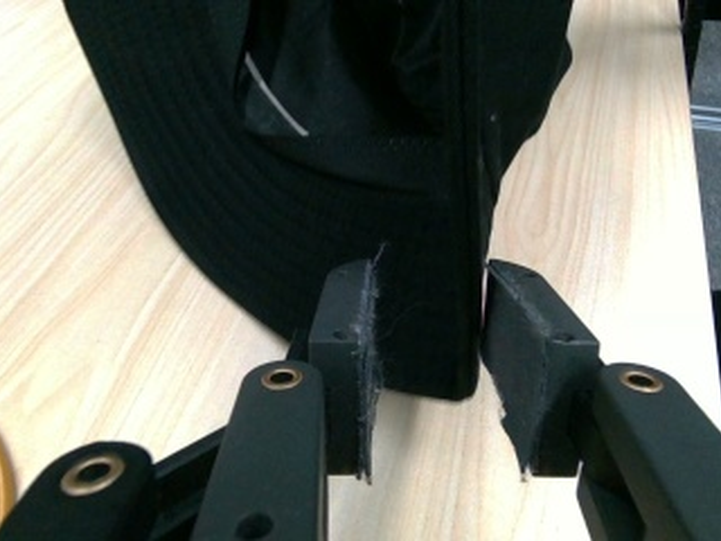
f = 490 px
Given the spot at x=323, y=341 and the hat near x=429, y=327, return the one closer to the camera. The spot at x=323, y=341.
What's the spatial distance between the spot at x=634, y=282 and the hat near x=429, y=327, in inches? 4.2 inches.
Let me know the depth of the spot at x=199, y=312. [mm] 215 millimeters.
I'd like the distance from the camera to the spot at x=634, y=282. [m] 0.198 meters.
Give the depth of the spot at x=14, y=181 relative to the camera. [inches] 11.0 inches.
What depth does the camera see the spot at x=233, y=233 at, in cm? 21.1 centimeters.
